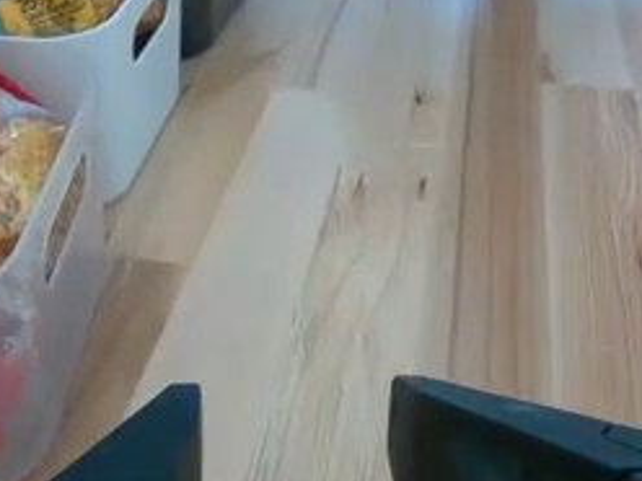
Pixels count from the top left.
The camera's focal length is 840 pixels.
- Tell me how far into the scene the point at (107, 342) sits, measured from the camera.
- 28.6 centimetres
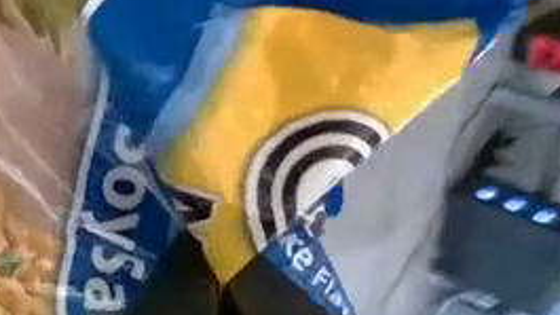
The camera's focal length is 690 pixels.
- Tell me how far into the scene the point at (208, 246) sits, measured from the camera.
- 9.6 centimetres
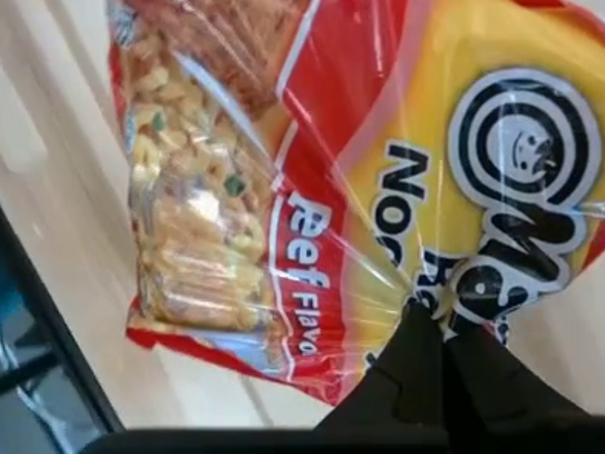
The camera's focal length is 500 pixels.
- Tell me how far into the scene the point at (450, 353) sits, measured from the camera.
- 7.8 centimetres
